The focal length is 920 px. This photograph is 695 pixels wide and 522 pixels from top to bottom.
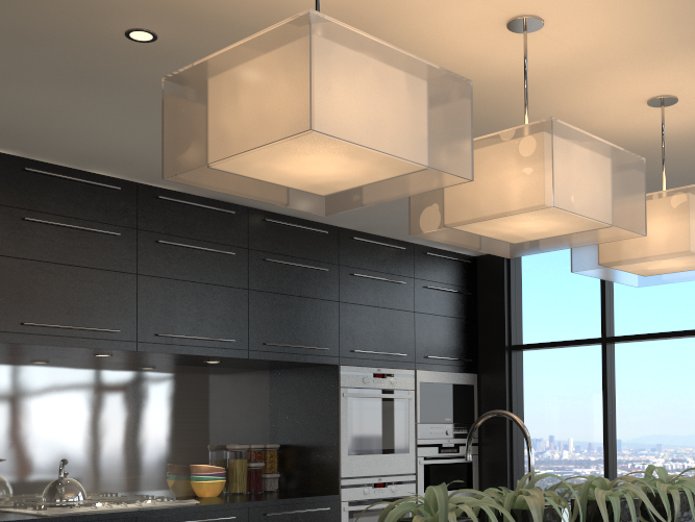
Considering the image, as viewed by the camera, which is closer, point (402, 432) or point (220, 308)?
point (220, 308)

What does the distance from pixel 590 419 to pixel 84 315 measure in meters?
3.41

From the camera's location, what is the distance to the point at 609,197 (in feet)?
9.18

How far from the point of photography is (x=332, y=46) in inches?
80.2

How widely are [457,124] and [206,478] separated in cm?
381

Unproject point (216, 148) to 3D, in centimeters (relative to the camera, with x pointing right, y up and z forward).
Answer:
(-30, 25, 219)

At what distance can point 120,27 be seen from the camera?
10.4 feet

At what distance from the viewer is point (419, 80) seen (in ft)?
7.30

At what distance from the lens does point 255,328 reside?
17.6ft

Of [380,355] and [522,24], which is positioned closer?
[522,24]

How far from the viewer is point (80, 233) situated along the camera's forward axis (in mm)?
4691

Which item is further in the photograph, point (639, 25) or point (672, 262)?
point (672, 262)

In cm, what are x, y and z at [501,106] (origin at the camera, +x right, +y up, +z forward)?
(63, 62, 383)

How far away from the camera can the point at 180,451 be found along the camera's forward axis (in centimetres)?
569

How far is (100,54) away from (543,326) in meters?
4.04

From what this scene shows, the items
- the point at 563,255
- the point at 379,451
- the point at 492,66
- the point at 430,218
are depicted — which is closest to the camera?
the point at 430,218

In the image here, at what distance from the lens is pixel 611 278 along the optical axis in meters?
3.82

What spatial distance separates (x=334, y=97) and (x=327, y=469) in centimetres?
407

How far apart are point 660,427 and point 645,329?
65 centimetres

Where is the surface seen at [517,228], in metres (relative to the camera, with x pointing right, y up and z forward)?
(0.55, 0.10, 2.99)

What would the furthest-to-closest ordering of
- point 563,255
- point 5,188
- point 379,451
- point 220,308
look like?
point 563,255 → point 379,451 → point 220,308 → point 5,188

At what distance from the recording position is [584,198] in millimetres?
2694

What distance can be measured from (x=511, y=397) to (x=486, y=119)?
3.10 meters
